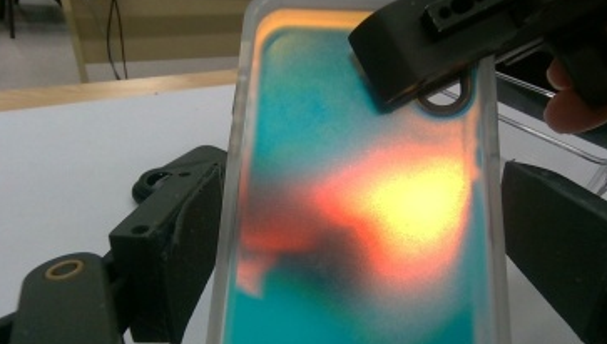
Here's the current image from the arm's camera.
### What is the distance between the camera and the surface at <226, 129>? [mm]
Somewhere near 340 mm.

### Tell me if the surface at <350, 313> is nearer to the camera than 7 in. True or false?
true

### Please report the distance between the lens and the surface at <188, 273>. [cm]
Depth: 7.6 cm.

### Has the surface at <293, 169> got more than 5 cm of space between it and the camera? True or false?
true

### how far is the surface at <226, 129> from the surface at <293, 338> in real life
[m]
My estimate is 0.279 m.

